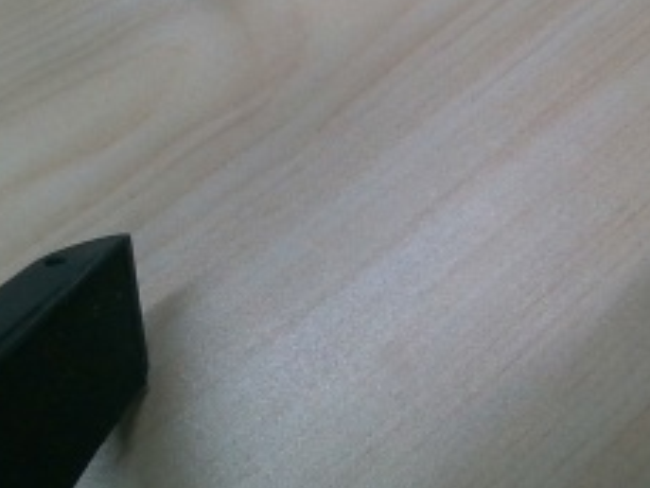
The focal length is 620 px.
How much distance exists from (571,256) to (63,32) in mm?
141

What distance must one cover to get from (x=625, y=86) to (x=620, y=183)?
0.03 m

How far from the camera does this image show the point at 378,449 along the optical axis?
11.3 centimetres

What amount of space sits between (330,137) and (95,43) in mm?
71

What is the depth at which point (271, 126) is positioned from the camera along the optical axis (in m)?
0.14

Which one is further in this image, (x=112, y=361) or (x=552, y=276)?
(x=552, y=276)

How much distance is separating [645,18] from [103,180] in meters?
0.14

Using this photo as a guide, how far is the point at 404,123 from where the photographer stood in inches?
5.54

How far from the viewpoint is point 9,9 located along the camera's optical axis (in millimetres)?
175

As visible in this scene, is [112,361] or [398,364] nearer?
[112,361]

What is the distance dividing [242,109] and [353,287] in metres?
0.05

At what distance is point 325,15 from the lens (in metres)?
0.16

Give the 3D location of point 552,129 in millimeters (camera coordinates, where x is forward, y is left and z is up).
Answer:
(137, -52, 27)

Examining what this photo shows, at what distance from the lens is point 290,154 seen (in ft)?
0.46

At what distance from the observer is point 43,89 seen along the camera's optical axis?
159 mm

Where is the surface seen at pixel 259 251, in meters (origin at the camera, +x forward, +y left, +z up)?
(0.133, 0.014, -0.001)

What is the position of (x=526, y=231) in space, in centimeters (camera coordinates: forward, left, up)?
(12.8, -4.3, 0.3)

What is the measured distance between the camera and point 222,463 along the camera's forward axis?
0.12m

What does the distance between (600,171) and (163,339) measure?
0.10 m

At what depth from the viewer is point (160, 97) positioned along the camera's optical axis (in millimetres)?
152

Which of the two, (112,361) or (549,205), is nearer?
(112,361)
